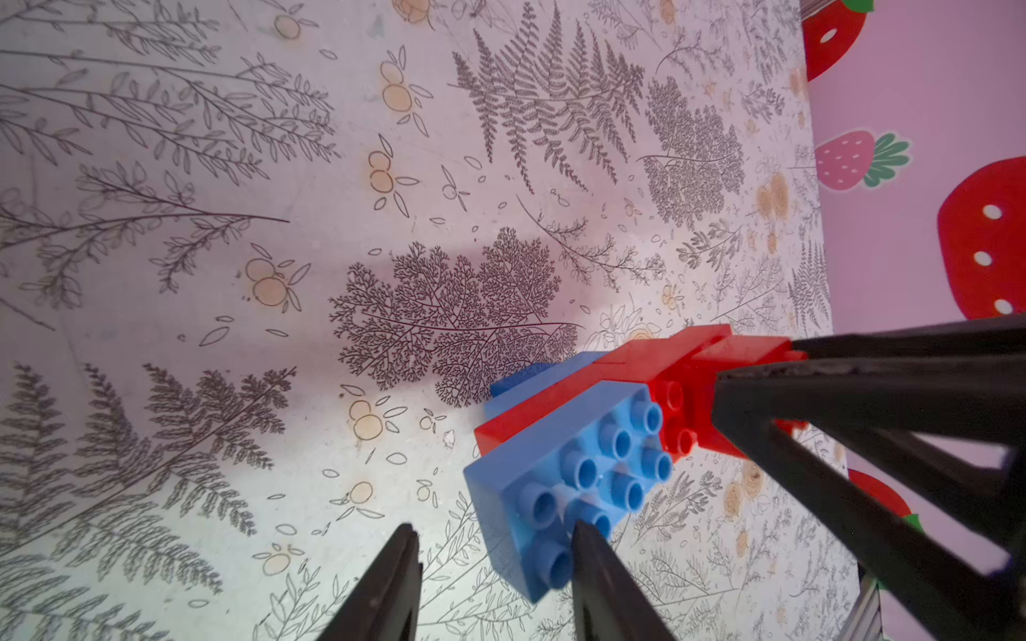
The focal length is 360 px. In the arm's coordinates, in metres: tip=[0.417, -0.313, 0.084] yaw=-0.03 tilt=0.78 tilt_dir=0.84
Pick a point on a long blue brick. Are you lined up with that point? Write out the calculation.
Long blue brick: at (582, 466)
Where the gripper would land if lowered straight down: (499, 535)
Error right in the picture ≈ 0.014 m
Error up in the picture ≈ 0.018 m
Picture right, in the arm's axes = (cos(yaw), sin(yaw)) = (cos(-0.03), sin(-0.03)) = (1.000, -0.030)
Picture up, in the arm's axes = (-sin(yaw), cos(yaw)) = (0.030, 1.000)
Move = error right × picture right + error up × picture up = 0.014 × (1.000, -0.030) + 0.018 × (0.030, 1.000) = (0.015, 0.018) m
Goal = tip + move = (0.417, -0.313) + (0.015, 0.018) = (0.432, -0.295) m
Length of the move = √(0.015² + 0.018²) = 0.023 m
Lined up (within 0.02 m)? 0.023 ≥ 0.02, so no
